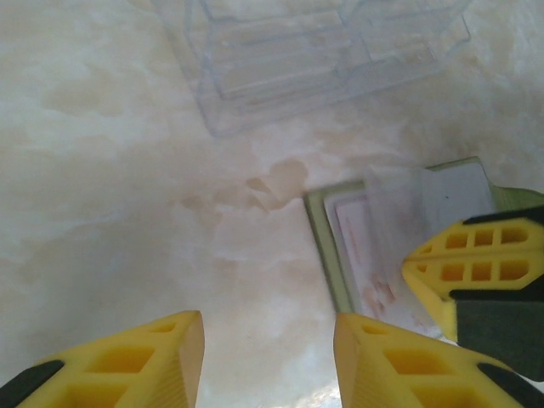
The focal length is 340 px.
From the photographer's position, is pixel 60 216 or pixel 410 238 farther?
pixel 410 238

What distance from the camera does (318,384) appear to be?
175 millimetres

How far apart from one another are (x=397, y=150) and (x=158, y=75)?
0.160 meters

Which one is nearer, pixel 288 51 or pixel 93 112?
pixel 93 112

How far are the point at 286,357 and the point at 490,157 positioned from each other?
22.5 cm

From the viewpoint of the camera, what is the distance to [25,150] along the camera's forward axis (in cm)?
14.9

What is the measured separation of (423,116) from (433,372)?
0.722ft

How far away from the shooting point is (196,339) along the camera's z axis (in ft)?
0.281

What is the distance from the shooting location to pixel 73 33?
6.57 inches

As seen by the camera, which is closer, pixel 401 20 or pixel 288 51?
pixel 288 51

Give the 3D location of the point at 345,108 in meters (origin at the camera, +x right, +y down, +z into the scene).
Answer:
(0.052, -0.065, 0.220)

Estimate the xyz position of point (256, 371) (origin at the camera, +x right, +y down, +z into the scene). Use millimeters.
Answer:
(-5, 81, 165)

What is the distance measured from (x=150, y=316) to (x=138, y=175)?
2.66 inches

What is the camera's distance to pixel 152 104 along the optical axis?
0.570 feet

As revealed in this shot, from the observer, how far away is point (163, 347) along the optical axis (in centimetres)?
7.0

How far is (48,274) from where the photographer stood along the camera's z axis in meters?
0.142

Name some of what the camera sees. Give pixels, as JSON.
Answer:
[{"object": "clear tray", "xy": [281, 76]}]

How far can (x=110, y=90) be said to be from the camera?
6.60 inches
